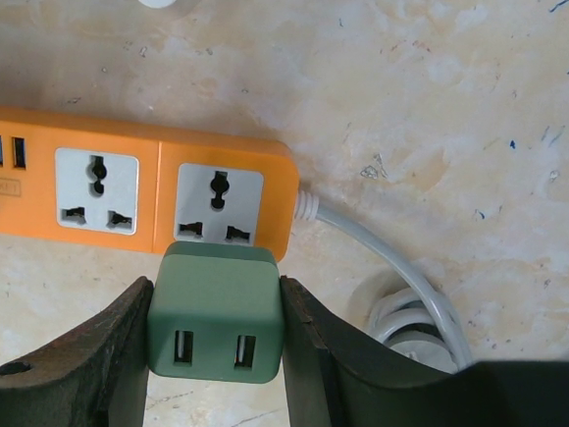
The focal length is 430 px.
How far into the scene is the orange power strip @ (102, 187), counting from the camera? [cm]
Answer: It's roughly 16.9 centimetres from the lens.
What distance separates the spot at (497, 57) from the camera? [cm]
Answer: About 19.0 centimetres from the camera.
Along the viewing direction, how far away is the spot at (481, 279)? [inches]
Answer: The depth is 8.9 inches.
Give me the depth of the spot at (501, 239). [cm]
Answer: It's about 21.9 centimetres away.
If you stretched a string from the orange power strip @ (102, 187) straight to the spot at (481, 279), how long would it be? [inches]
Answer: Around 7.4 inches, point to point.
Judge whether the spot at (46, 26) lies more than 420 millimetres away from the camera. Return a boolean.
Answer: False
